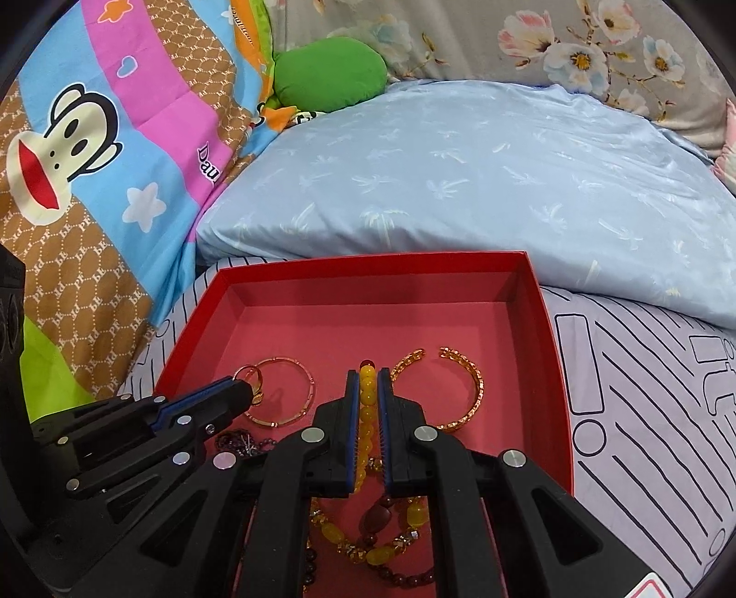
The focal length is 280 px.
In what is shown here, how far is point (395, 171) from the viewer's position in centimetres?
29.2

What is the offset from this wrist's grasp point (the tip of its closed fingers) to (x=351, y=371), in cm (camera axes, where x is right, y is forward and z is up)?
(-0.9, -1.2, 1.1)

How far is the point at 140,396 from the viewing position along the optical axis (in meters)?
0.206

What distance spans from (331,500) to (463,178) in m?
0.300

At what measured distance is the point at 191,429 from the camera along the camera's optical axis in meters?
0.091

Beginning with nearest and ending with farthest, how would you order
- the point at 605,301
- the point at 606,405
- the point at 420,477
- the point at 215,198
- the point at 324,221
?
the point at 420,477 → the point at 606,405 → the point at 605,301 → the point at 324,221 → the point at 215,198

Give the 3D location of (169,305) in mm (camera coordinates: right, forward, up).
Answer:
(-261, 304, 5)

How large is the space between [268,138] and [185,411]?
0.591 metres

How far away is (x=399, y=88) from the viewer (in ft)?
2.194

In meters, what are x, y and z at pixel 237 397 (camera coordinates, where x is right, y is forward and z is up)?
(-0.069, 0.132, -0.046)

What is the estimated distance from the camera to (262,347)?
0.218 metres

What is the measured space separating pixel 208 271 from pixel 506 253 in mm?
326

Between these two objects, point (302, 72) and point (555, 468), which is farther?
point (302, 72)

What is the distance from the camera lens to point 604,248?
171 mm

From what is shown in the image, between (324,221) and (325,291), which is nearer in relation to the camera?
(325,291)

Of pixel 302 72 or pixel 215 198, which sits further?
pixel 302 72

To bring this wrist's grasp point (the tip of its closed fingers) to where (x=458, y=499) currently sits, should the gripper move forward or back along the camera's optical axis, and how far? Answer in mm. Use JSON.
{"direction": "back", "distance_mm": 76}

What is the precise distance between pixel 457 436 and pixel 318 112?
2.617 ft

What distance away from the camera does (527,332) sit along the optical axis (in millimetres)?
155

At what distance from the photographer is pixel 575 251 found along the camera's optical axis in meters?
0.177

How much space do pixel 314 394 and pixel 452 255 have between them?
0.129 m

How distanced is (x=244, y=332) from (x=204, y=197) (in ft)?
0.823

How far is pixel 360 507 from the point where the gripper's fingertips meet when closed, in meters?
0.073

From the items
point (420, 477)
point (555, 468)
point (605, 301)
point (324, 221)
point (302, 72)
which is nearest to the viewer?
point (420, 477)

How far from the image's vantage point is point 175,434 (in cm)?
8.4

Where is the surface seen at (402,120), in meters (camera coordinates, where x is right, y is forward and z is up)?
(0.061, 0.442, 0.350)

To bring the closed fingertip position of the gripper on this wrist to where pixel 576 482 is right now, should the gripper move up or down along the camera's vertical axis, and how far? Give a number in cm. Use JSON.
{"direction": "down", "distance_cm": 6.2}
